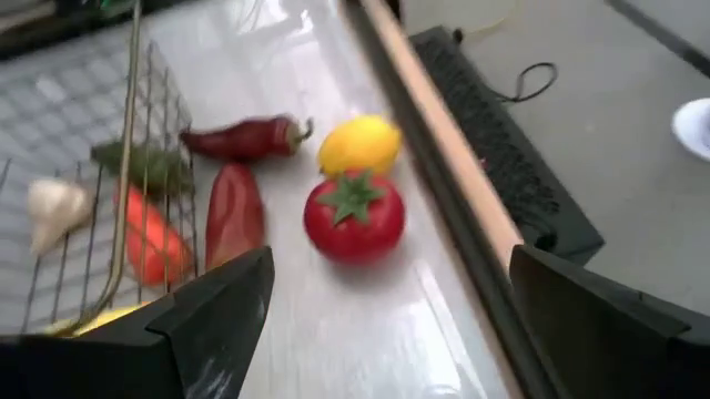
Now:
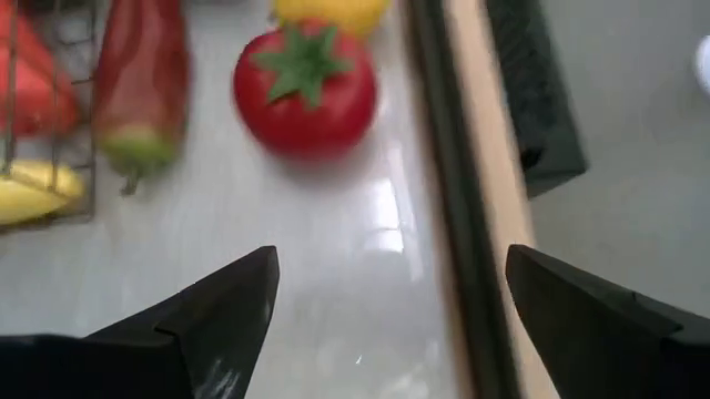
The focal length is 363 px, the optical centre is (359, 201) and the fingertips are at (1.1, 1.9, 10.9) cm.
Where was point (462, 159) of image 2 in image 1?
[476, 241]
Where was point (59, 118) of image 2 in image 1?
[180, 266]
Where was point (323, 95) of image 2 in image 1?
[369, 214]
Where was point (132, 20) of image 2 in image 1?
[228, 194]
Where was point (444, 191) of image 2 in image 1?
[469, 268]
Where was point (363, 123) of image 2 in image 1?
[398, 228]
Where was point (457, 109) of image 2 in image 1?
[463, 207]
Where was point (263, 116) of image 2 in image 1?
[330, 237]
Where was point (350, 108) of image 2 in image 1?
[387, 219]
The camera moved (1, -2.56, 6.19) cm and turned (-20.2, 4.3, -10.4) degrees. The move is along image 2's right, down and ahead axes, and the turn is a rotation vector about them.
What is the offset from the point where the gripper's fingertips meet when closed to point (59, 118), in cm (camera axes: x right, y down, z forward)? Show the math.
In image 1: (180, 266)
Lens distortion: small
With the camera's turn undone = (180, 266) rotated by (20.2, -4.3, 10.4) degrees = (144, 99)
Disparity in x = 144 - 59 = 85 px
Pixels from centre = 144 - 359 = -215 px
Depth = (focal length · move right - pixels from centre · move ahead) / disparity = (363 · 1 - (-215) · 6.19) / 85 = (363 - (-1330.85)) / 85 = 1693.85 / 85 = 19.9 cm
Right of the camera ≈ -16.7 cm
Down from the camera ≈ -4.7 cm
From the fingertips = (right, down, depth) - fingertips = (-16.7, -4.7, 19.9) - (1.1, 1.9, 10.9) = (-17.8, -6.6, 9.0) cm
Between the fingers? no
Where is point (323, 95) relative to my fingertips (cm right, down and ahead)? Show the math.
In image 1: (369, 214)
Lens distortion: small
With the camera's turn undone = (369, 214) rotated by (20.2, -4.3, 10.4) degrees = (351, 82)
Disparity in x = 351 - 323 = 28 px
Pixels from centre = 351 - 359 = -8 px
Depth = (focal length · move right - pixels from centre · move ahead) / disparity = (363 · 1 - (-8) · 6.19) / 28 = (363 - (-49.52)) / 28 = 412.52 / 28 = 14.7 cm
Right of the camera = (x - centre x) · depth / focal length = (323 - 359) · 14.7 / 363 = -1.5 cm
Down from the camera = (y - centre y) · depth / focal length = (95 - 201) · 14.7 / 363 = -4.3 cm
From the fingertips = (right, down, depth) - fingertips = (-1.5, -4.3, 14.7) - (1.1, 1.9, 10.9) = (-2.6, -6.2, 3.8) cm
Between the fingers? no
